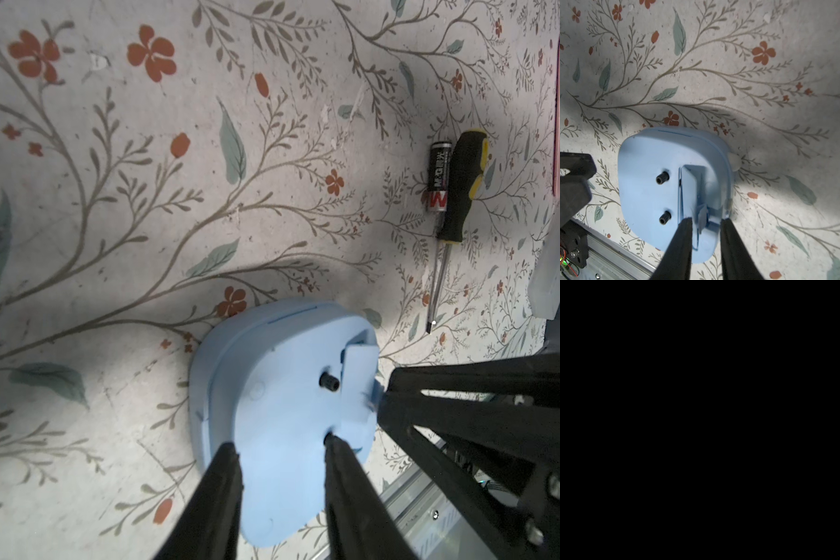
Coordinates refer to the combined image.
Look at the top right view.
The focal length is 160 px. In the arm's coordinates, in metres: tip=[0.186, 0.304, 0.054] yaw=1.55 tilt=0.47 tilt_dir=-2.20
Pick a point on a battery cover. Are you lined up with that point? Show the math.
Battery cover: at (689, 191)
Spot straight below the gripper: (714, 215)
Gap right in the picture ≈ -0.015 m
Gap up in the picture ≈ 0.015 m
Picture right, in the arm's axes = (cos(yaw), sin(yaw)) = (cos(1.55), sin(1.55)) = (0.021, 1.000)
Picture up, in the arm's axes = (-sin(yaw), cos(yaw)) = (-1.000, 0.021)
Move = gap right · picture right + gap up · picture up = -0.015 · (0.021, 1.000) + 0.015 · (-1.000, 0.021) = (-0.015, -0.015) m
Target = tip + move = (0.186, 0.304) + (-0.015, -0.015) = (0.171, 0.289) m
Length of the move = √((-0.015)² + (-0.015)²) = 0.021 m
Lined up (within 0.02 m)? 0.021 ≥ 0.02, so no
